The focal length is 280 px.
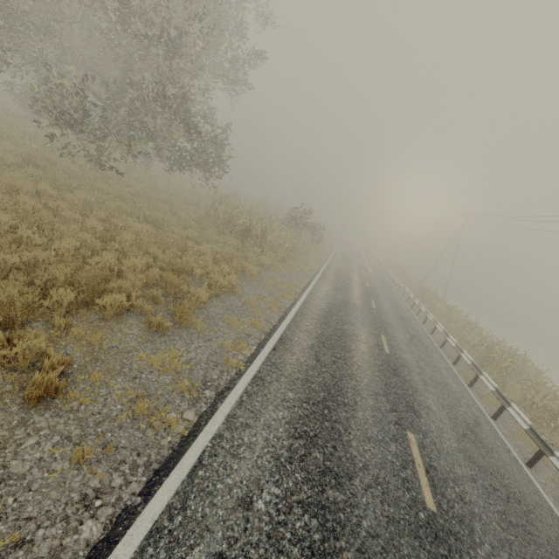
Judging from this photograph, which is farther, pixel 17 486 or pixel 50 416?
pixel 50 416

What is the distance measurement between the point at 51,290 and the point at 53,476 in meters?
3.21

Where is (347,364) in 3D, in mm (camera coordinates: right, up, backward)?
(1886, -2373, -7789)

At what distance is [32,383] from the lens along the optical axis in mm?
3520

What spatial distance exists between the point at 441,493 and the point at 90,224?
35.3 ft

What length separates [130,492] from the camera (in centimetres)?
310

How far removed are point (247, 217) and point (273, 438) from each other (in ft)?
49.9

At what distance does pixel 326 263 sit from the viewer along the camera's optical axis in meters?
23.2

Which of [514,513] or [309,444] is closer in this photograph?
[309,444]

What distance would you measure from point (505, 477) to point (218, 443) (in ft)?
22.2

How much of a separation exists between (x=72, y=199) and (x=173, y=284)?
19.6 feet

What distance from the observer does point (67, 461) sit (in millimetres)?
3125

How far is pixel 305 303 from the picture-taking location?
37.0 ft

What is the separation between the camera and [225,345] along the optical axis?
20.8ft

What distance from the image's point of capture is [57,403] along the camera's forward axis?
363 centimetres

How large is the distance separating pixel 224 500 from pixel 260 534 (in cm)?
53

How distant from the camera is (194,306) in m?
7.36

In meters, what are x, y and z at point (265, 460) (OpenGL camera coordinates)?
(-0.21, -2.59, -3.99)

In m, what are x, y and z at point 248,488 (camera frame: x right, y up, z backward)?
(-0.39, -2.64, -3.53)

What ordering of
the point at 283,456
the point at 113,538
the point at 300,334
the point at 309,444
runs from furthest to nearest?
the point at 300,334 > the point at 309,444 > the point at 283,456 > the point at 113,538

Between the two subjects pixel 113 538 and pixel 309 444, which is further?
pixel 309 444

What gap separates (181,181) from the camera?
95.2 feet

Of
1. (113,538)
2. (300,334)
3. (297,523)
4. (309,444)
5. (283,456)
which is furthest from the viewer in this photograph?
(300,334)
